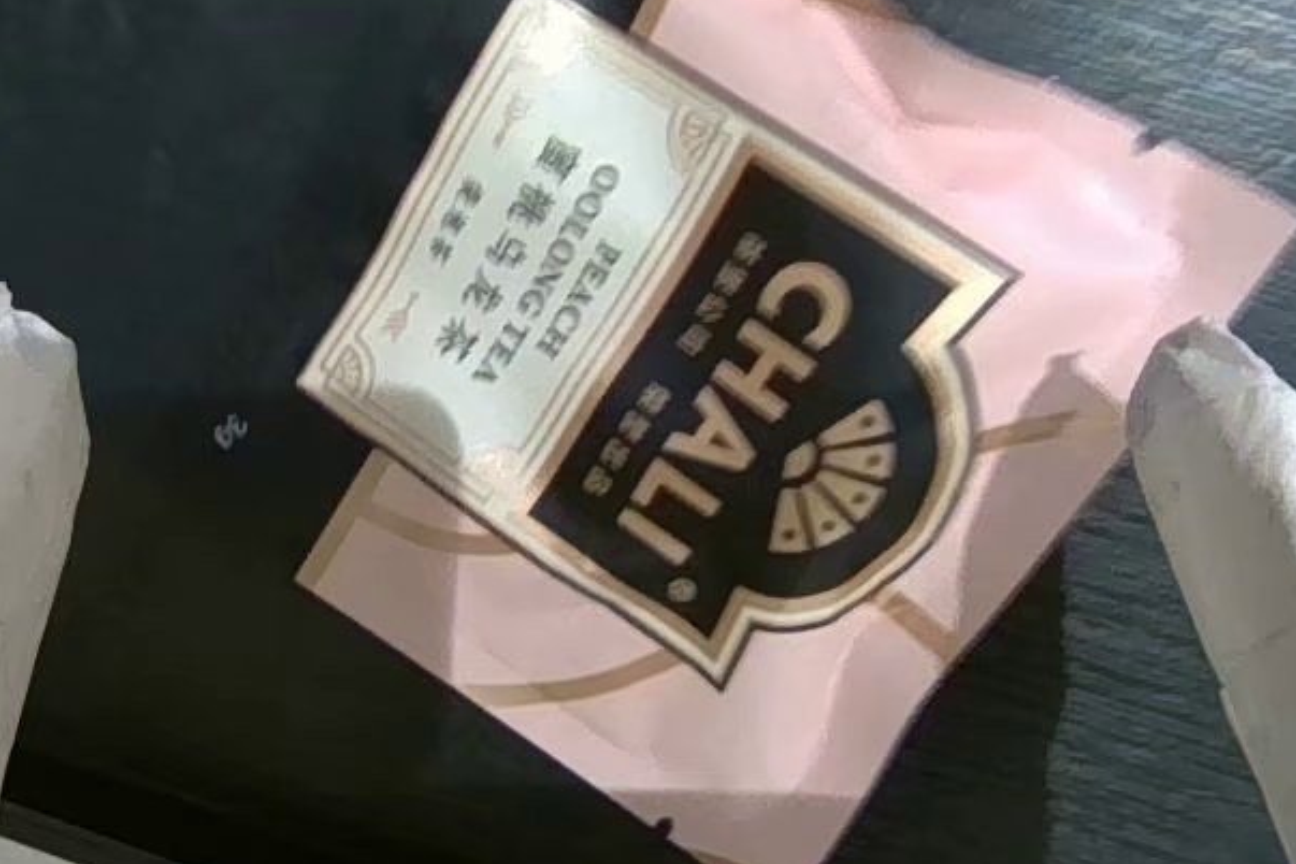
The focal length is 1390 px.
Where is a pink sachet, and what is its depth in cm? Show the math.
Location: (716, 493)
Edge pixels: (487, 709), (954, 49)
Apparent span = sqrt((954 - 487)^2 + (709 - 49)^2) = 809 px
Real span: about 8.5 cm
Distance = focal length * real span / apparent span = 1390 * 8.5 / 809 = 14.6 cm
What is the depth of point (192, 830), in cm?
15.8
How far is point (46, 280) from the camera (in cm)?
15.6
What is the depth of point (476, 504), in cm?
15.2
